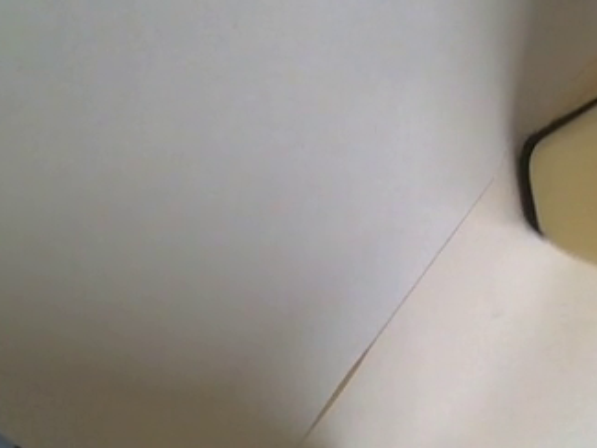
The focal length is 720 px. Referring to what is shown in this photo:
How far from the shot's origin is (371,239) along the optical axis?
0.092 metres

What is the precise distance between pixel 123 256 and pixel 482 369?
0.180 ft

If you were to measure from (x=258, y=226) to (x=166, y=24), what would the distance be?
0.080 ft

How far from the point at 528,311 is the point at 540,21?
0.139 ft

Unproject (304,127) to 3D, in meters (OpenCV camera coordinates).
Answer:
(0.001, -0.011, 0.086)

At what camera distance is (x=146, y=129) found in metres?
0.077

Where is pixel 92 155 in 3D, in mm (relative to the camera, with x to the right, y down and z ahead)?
(-21, -7, 75)

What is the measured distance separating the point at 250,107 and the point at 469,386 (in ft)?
0.168

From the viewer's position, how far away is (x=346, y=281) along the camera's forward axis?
0.090 m

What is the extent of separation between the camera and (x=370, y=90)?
90mm

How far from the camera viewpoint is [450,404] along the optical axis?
10.0 centimetres

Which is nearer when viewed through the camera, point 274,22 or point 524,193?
point 274,22

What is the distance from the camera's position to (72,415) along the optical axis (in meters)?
0.076

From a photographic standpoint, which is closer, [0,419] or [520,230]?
[0,419]

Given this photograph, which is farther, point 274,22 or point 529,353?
point 529,353

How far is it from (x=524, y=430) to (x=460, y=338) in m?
0.021

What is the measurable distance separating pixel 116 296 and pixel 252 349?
0.69 inches

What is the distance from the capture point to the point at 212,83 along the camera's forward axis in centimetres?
8.0

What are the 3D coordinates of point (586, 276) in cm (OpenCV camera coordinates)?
(4.6, 0.8, 11.2)

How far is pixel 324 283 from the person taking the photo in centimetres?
8.9

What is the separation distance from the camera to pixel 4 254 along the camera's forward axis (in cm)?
7.2
